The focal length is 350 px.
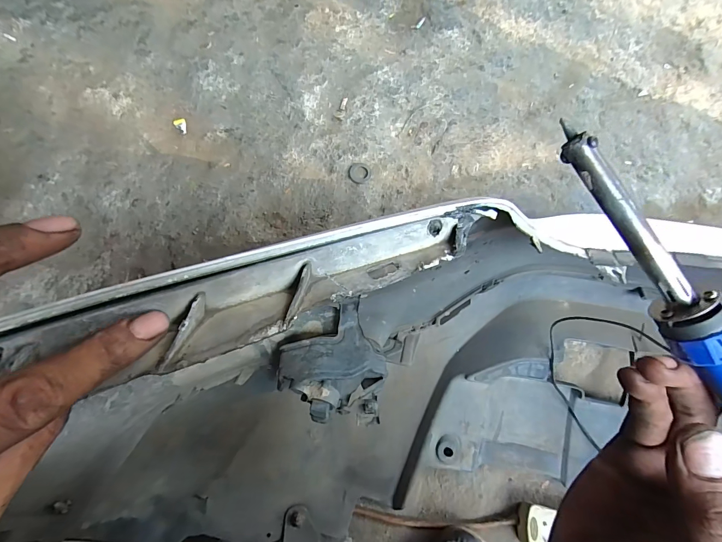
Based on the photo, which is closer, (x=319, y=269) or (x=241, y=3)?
(x=319, y=269)

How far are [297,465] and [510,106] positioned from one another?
0.783 metres

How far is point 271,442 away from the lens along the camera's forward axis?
1.697 ft

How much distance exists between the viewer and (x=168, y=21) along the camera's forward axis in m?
0.867

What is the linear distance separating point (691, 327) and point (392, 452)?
0.486 metres

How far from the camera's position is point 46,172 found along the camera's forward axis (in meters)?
0.745

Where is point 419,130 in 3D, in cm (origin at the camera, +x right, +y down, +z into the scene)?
(12.3, -29.5, 74.1)

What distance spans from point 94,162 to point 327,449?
0.758m

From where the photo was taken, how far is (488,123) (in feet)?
2.375

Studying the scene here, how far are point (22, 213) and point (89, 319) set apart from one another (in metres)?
0.837

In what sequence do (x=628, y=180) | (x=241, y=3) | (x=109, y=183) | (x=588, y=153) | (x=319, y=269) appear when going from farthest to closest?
1. (x=241, y=3)
2. (x=109, y=183)
3. (x=628, y=180)
4. (x=319, y=269)
5. (x=588, y=153)

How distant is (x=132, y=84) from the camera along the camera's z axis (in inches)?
32.90

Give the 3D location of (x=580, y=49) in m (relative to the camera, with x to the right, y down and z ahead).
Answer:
(0.483, -0.488, 0.779)

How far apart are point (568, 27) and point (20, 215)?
1.252 meters

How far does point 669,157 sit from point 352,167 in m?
0.608

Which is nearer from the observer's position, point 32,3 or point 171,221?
point 171,221

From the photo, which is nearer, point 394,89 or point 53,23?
point 394,89

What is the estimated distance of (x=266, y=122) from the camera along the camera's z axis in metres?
0.763

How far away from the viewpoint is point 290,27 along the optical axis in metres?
0.843

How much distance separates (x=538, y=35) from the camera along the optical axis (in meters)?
0.801

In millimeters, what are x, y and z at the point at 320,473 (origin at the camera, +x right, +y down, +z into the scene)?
(-61, 304, 532)

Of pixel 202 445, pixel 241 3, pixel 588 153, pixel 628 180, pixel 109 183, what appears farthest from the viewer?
pixel 241 3

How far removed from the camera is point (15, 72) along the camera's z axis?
0.861 meters
